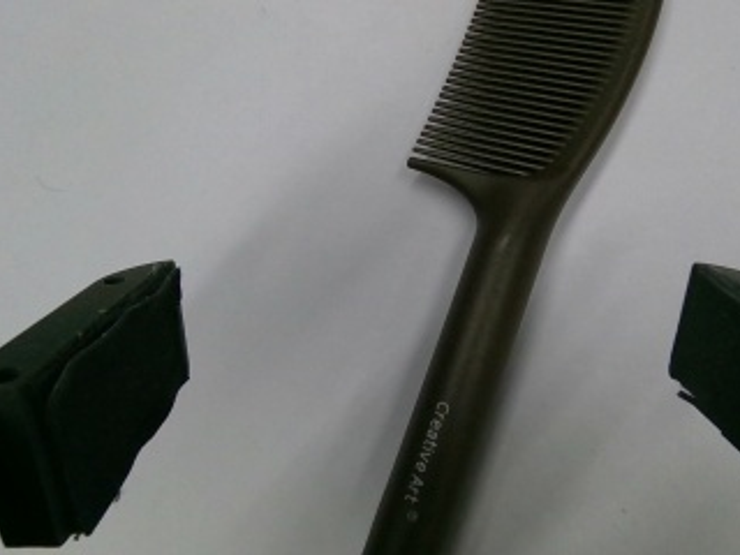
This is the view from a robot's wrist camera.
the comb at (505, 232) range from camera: 0.132 meters.
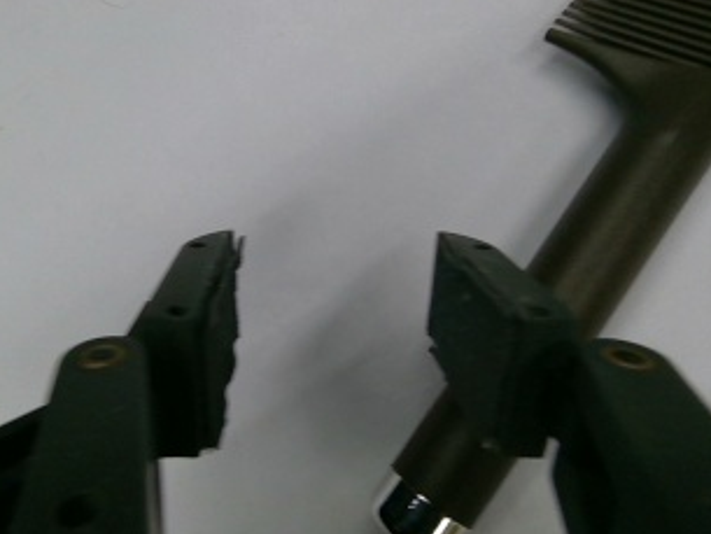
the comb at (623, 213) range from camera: 0.110 meters.
